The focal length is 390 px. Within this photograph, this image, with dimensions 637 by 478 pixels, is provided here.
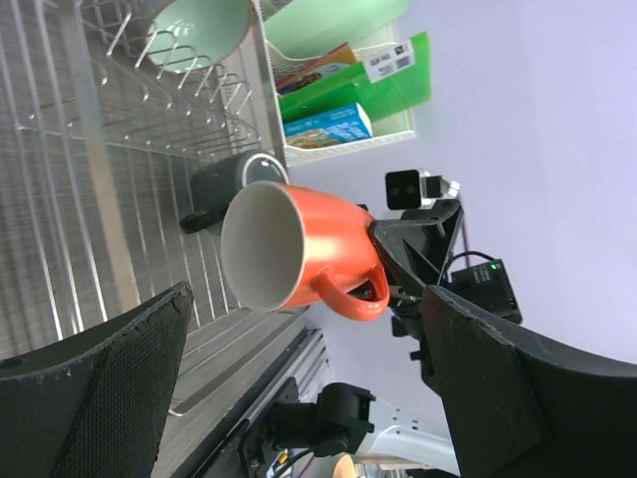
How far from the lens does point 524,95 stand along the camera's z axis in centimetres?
71.9

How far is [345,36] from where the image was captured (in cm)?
73.6

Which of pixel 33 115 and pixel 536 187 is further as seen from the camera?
pixel 536 187

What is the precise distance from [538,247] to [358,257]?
0.633 m

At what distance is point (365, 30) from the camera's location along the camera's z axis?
0.745m

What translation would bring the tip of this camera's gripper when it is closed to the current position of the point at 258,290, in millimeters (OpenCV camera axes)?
(-36, 13, 100)

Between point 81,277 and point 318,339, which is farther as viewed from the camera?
point 318,339

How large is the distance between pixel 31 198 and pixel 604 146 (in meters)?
0.843

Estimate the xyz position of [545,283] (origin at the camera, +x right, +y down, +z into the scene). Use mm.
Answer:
(437, 81, 748)

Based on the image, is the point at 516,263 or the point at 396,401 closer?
the point at 516,263

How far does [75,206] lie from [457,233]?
12.80 inches

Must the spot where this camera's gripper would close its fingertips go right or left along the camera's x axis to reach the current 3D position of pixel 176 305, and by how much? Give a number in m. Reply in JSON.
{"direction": "left", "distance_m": 0.044}

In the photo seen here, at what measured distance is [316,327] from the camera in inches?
34.76

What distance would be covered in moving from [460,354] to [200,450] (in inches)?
16.58

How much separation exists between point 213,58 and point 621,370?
1.600ft

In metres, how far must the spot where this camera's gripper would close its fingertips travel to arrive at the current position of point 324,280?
0.073

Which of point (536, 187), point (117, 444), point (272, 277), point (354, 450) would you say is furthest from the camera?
point (536, 187)

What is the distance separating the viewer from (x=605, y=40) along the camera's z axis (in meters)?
0.674

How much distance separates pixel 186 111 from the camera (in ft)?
1.678

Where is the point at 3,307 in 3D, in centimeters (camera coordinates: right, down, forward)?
(-21.3, 4.5, 26.1)

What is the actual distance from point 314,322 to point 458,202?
1.983 feet

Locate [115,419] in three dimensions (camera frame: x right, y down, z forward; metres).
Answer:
(-0.046, 0.041, 0.088)

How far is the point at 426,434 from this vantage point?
1.727 feet

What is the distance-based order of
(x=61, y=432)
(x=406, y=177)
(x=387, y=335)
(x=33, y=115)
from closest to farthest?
(x=61, y=432), (x=33, y=115), (x=406, y=177), (x=387, y=335)

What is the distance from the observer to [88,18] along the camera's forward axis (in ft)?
1.220

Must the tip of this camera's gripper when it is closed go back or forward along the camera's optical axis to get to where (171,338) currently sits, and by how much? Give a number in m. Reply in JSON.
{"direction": "back", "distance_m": 0.025}

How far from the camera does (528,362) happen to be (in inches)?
3.00
